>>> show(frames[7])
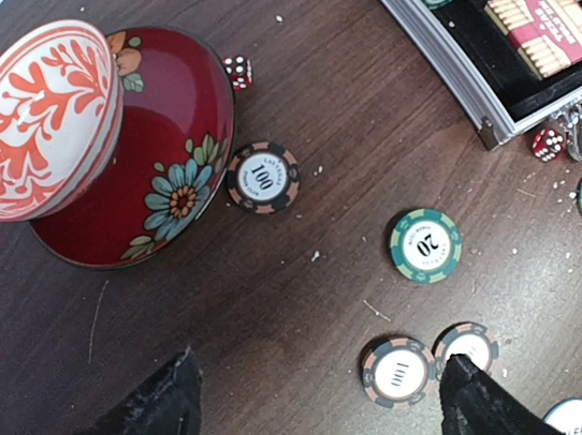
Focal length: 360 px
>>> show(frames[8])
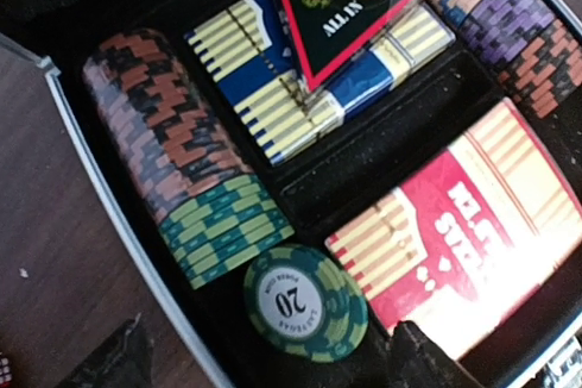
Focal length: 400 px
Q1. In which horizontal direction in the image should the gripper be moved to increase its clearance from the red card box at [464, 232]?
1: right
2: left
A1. 2

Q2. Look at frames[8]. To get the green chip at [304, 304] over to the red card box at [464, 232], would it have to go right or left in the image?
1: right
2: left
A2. 1

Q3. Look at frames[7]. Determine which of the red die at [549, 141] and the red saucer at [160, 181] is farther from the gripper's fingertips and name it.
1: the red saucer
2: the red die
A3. 2

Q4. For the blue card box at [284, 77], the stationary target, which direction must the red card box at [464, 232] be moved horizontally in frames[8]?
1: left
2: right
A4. 1

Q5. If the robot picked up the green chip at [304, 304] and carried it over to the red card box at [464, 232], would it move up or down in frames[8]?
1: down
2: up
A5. 2

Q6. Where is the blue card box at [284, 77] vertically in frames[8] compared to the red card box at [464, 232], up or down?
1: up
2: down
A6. 1

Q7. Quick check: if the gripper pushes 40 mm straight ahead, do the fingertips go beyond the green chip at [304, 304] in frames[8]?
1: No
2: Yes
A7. 2

